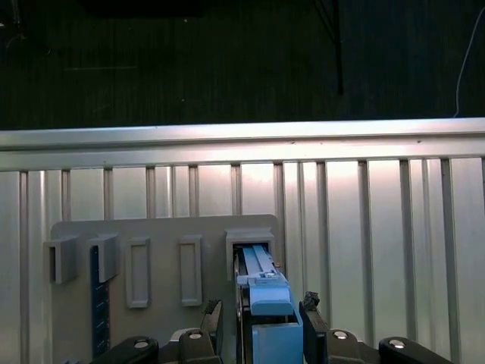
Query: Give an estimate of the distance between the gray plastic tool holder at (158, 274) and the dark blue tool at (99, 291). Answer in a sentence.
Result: Between the gray plastic tool holder at (158, 274) and the dark blue tool at (99, 291), the distance is 5 centimetres.
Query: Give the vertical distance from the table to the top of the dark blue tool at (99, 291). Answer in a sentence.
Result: Measured up from the table, the highest point of the dark blue tool at (99, 291) is at 3 centimetres.
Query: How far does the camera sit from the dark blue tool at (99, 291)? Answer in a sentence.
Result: From where the picture was taken, the dark blue tool at (99, 291) is about 25 centimetres away.
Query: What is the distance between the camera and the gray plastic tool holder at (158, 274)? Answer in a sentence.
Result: Seen from the camera, the gray plastic tool holder at (158, 274) lies at a depth of 27 centimetres.
